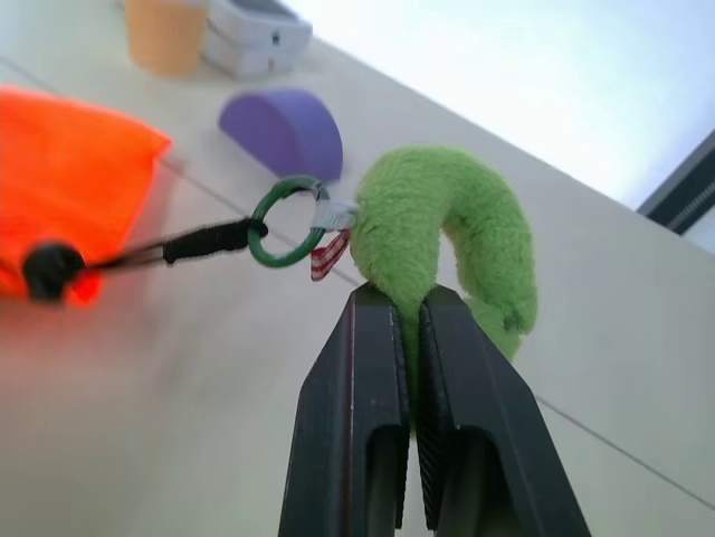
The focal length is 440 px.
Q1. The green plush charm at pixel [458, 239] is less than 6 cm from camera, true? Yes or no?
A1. No

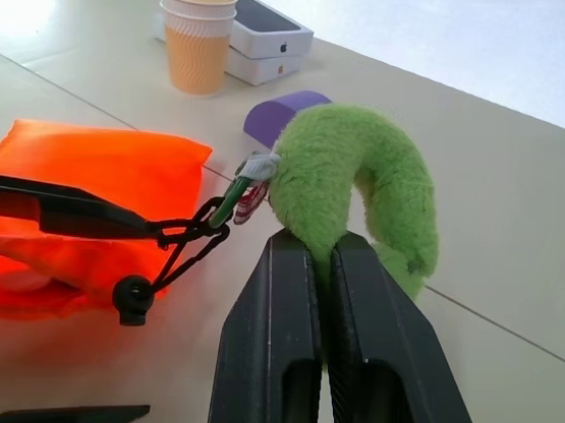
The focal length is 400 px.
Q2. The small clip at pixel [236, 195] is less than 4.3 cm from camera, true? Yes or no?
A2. No

